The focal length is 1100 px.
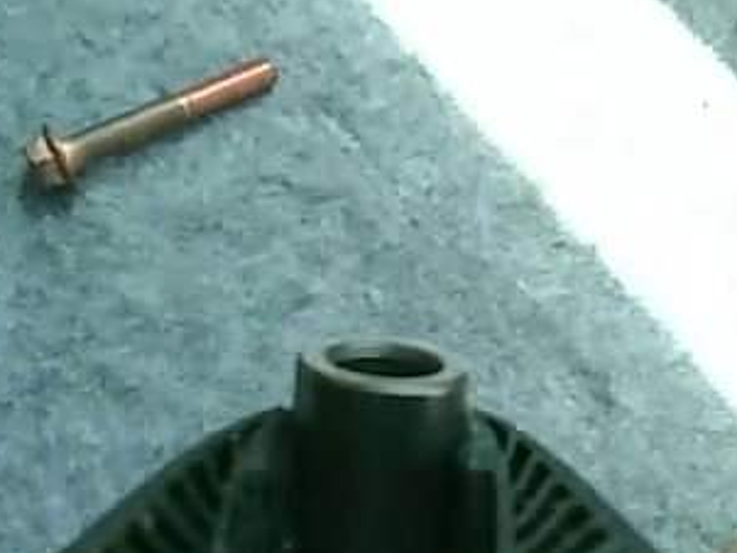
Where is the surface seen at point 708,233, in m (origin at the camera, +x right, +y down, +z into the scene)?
(0.106, -0.013, 0.339)

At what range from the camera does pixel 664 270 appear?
0.335m

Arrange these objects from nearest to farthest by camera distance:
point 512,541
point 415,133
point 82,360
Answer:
point 512,541, point 82,360, point 415,133

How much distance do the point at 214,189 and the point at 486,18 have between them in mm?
102

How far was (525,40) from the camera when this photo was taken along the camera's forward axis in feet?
1.137

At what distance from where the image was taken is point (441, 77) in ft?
1.120

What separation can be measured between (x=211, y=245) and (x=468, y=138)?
0.278 ft

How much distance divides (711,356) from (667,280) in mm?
26

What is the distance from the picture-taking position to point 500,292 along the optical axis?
328 millimetres

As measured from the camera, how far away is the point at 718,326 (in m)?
0.333

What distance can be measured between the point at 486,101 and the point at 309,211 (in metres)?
0.066

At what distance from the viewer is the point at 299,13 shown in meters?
0.340

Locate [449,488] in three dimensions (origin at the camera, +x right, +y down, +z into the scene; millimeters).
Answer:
(9, 24, 126)

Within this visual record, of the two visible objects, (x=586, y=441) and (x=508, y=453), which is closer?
(x=508, y=453)

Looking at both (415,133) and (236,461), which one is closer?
(236,461)

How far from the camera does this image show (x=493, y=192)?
335 mm

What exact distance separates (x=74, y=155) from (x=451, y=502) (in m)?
0.216

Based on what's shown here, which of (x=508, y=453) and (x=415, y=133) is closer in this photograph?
(x=508, y=453)

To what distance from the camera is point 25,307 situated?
314 mm

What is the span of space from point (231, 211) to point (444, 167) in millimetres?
66

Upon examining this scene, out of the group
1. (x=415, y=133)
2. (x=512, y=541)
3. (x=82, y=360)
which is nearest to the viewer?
(x=512, y=541)

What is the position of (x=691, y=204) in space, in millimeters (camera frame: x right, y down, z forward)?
(101, -23, 340)

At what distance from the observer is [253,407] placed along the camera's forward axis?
315 millimetres
